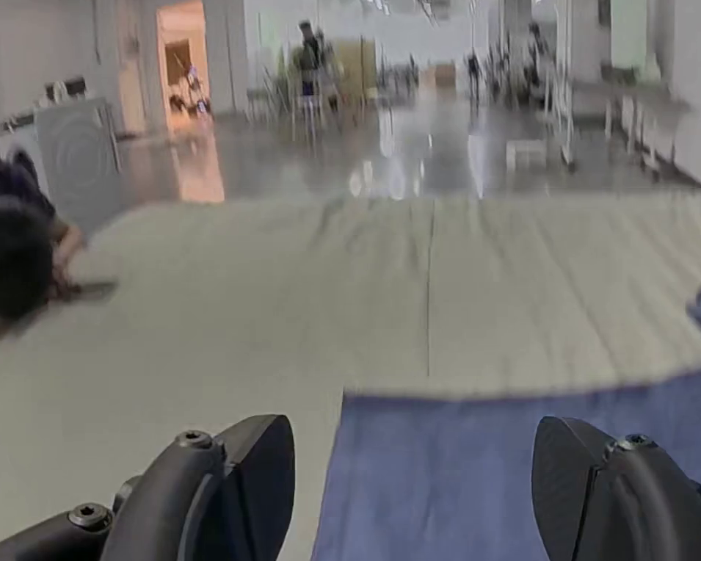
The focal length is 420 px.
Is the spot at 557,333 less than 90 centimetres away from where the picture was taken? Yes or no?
yes

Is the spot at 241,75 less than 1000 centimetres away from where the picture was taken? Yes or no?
yes

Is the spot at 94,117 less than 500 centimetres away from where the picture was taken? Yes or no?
yes

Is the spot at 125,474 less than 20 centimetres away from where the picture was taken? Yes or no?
no

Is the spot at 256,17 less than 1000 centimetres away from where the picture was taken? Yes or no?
yes

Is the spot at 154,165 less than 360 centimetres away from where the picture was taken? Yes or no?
no

